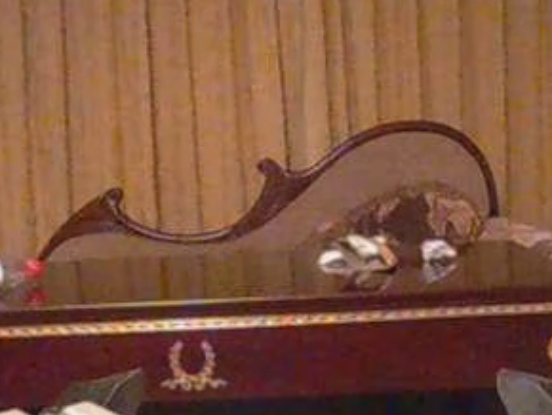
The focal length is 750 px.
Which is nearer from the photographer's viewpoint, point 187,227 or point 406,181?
point 406,181

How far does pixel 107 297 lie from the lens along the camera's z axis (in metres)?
1.129

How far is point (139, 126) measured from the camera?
321.3cm

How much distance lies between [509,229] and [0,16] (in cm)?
226.3

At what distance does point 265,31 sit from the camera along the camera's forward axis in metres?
3.156

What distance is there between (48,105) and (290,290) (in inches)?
93.40

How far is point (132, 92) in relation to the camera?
3198mm

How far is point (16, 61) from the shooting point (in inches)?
125.76

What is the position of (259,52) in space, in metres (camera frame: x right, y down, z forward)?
(-0.067, -0.657, 3.162)

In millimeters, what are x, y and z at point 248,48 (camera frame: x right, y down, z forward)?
(-116, -674, 3166)

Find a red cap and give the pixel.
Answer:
[33,269]

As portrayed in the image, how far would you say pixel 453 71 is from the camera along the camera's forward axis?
3.186 meters

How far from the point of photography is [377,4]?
3.164 m

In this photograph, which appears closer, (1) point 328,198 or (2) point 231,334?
(2) point 231,334

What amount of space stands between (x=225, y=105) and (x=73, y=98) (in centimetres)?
65.4

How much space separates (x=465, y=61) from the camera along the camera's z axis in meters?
3.181

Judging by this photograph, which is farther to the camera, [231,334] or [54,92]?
[54,92]

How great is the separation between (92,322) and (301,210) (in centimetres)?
163.5
